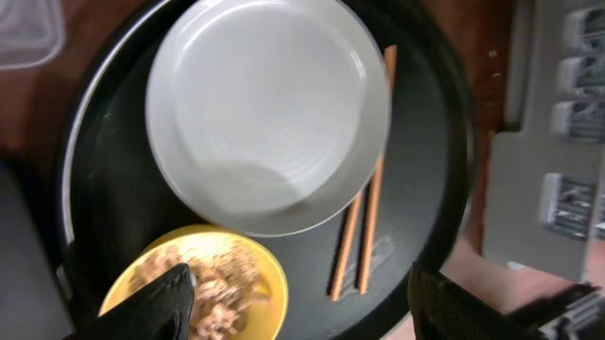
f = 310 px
Tell me the sideways offset of the round black tray at 120,207 relative to the end effector. (Unit: millimetres) Leave out the unit. Use signs: + is right.
-128
How much does the wrist need to advance for the fingertips to be even with the round black tray at 120,207, in millimetres? Leave out the unit.
110
